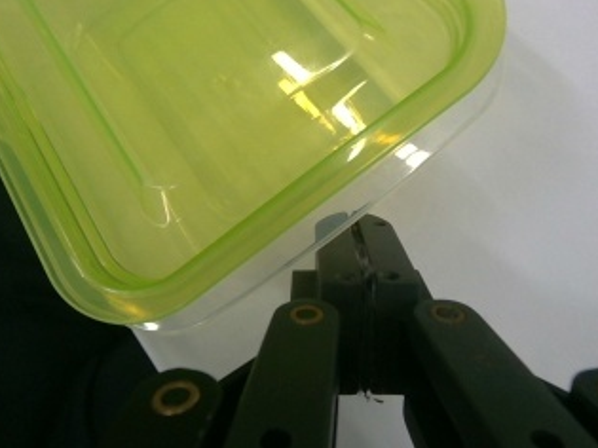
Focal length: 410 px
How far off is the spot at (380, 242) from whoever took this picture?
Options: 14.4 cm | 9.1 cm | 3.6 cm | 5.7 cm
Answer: 9.1 cm
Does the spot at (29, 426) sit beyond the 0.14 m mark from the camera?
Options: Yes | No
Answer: Yes
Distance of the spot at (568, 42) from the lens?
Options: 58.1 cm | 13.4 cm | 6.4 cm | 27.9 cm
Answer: 13.4 cm
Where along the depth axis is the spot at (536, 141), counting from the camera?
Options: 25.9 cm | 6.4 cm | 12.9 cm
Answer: 12.9 cm
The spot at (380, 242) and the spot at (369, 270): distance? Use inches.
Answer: 0.5 in
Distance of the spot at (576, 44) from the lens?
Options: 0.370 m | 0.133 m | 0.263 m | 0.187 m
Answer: 0.133 m
